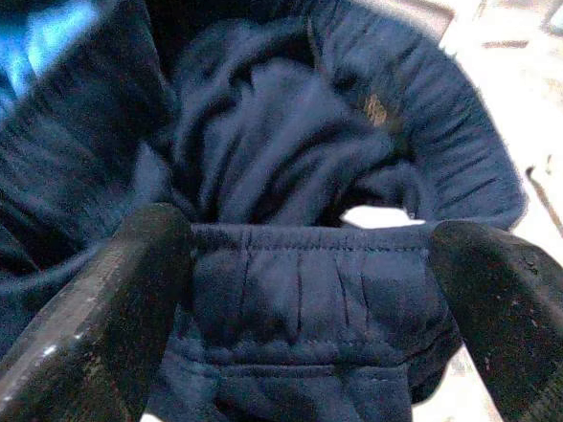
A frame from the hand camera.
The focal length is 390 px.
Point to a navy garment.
column 299, row 150
